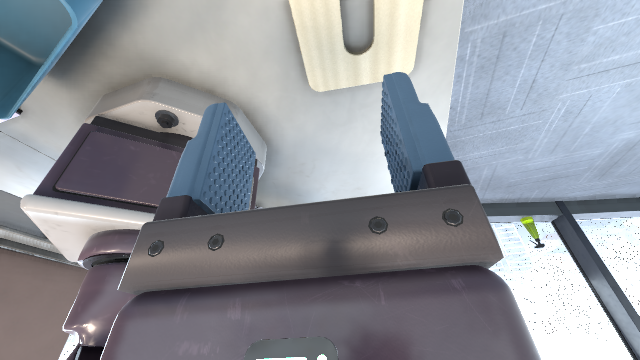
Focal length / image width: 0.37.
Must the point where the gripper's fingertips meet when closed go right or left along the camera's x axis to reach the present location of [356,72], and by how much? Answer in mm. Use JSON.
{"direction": "right", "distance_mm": 50}

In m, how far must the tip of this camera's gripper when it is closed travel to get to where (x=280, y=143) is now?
0.298

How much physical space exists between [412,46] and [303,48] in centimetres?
12.3

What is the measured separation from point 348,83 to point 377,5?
89 mm

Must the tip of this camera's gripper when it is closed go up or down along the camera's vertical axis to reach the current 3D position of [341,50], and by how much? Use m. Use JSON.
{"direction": "up", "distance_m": 0.116}

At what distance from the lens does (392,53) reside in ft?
0.955

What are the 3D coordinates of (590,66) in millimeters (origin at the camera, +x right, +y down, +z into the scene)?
(1235, -518, 1157)

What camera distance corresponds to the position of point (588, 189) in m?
2.083

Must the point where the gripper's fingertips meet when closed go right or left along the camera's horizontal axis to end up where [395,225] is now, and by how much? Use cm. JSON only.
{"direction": "right", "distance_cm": 2.4}

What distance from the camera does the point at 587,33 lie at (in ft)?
3.391

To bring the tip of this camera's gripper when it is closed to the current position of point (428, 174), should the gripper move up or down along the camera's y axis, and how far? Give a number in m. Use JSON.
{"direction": "down", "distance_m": 0.029}

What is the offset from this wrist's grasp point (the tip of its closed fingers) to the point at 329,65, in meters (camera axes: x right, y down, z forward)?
(0.016, -0.106, 0.173)

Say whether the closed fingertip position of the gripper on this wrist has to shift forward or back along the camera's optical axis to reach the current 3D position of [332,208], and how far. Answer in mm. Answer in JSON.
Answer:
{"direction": "back", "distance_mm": 60}

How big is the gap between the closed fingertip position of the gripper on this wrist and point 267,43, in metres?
0.206

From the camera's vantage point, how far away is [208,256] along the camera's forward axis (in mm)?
66

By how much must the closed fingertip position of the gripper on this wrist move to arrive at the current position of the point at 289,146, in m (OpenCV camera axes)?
(-0.046, -0.026, 0.297)

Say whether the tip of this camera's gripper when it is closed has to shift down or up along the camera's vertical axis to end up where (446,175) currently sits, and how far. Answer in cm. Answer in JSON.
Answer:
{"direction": "down", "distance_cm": 2.9}

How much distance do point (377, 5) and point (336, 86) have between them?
0.098 meters

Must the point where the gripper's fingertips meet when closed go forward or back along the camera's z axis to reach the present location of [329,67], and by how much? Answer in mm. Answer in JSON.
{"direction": "forward", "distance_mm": 175}

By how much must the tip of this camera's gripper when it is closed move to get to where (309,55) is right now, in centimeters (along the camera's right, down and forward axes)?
(-0.7, -11.2, 16.2)
